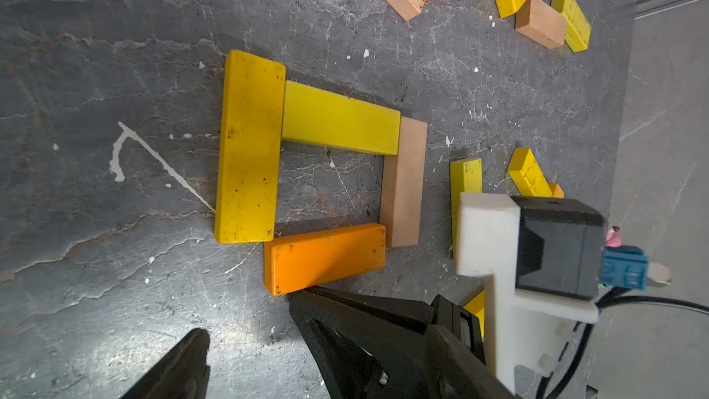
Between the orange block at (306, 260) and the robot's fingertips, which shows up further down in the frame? the robot's fingertips
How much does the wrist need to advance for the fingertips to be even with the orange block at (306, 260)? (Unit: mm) around 65mm
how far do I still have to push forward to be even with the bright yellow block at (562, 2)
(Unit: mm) around 313mm
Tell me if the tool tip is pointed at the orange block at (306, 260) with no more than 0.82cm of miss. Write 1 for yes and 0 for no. 0
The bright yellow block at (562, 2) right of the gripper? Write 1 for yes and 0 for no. 1
